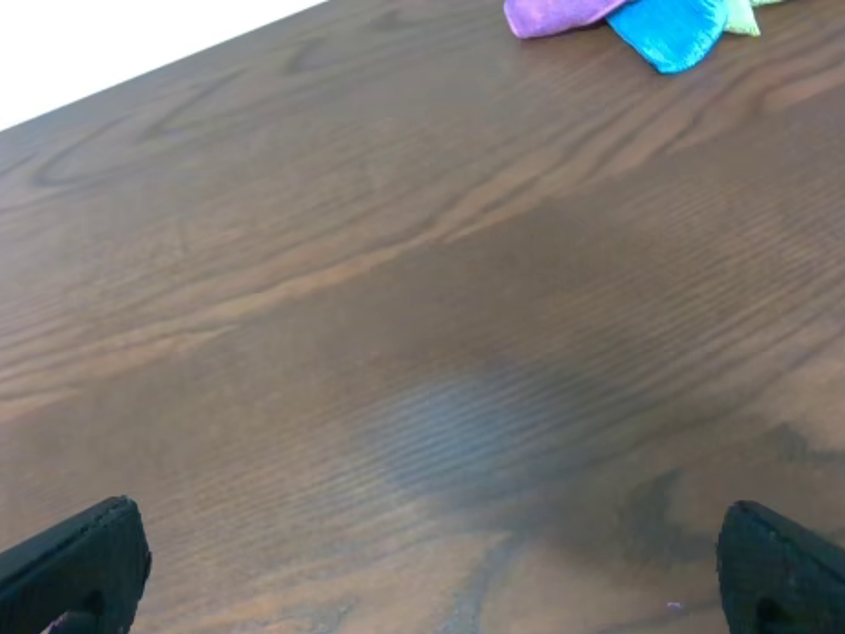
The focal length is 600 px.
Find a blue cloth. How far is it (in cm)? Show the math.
Pixel: (671, 28)
Edge pixels: (622, 36), (719, 36)
Apparent size = 719 − 622 = 97 px
Physical size ≈ 6.7 cm
Depth = focal length × physical size / apparent size = 600 × 6.7 / 97 = 41.4 cm
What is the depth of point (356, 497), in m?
0.297
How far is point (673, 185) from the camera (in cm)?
36.6
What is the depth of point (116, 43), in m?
0.559
